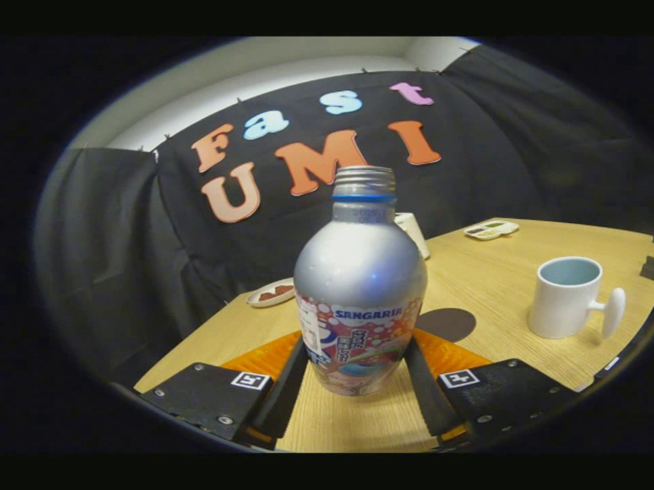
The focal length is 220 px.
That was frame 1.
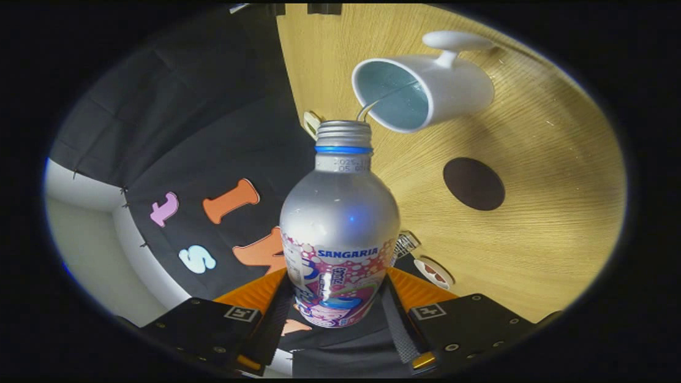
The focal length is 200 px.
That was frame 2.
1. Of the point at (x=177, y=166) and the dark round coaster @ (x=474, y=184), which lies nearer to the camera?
The dark round coaster @ (x=474, y=184) is nearer the lens.
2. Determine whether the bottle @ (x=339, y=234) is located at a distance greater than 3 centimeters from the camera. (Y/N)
Y
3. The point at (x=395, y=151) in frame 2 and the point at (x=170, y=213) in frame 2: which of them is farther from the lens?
The point at (x=170, y=213) in frame 2 is further away.
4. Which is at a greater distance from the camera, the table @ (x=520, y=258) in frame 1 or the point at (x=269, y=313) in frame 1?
The point at (x=269, y=313) in frame 1 is further away.
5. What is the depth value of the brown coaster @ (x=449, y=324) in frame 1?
22.1 centimeters.
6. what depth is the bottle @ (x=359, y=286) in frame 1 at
That's 7.8 centimeters.
